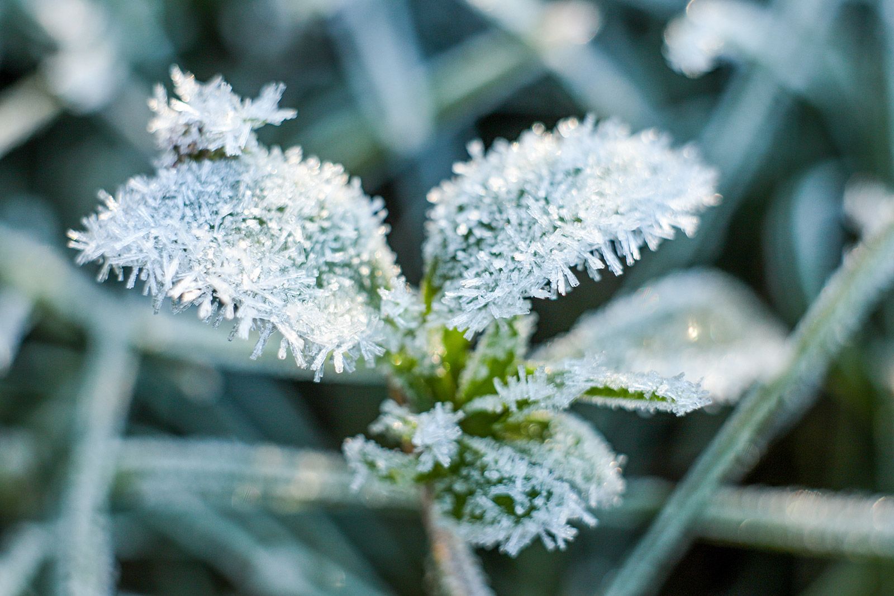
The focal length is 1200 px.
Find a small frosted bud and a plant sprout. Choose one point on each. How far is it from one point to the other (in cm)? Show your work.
Small frosted bud: at (212, 116), depth ≈ 6.9 cm
Plant sprout: at (456, 314), depth ≈ 7.0 cm
Difference in the image plane ≈ 1.8 cm
Depth difference = 7.0 - 6.9 = 0.1 cm
Straight-line distance = √(difference in the image plane² + depth difference²) = √(1.8² + 0.1²) = 1.8 cm
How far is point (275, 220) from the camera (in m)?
0.07
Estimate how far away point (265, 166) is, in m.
0.07
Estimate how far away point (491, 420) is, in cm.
7.3
